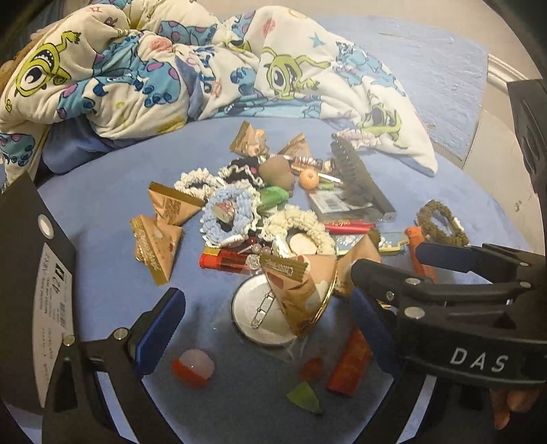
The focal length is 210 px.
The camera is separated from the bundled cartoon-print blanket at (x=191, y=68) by 36.7 cm.
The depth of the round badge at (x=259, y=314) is 13.3 cm.
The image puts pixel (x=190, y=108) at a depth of 42.9 cm.
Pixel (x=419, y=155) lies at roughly 27.3 cm from the camera.
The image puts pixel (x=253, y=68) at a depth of 45.5 cm.
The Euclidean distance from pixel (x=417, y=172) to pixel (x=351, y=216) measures 20.1 cm.
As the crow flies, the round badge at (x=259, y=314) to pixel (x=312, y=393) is 6.6 cm.
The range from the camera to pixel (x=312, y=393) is 9.8 cm.
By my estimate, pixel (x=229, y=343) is 12.5 cm from the camera.
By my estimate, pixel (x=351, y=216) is 19.4 cm from the camera.
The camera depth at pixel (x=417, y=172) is 27.5 cm.
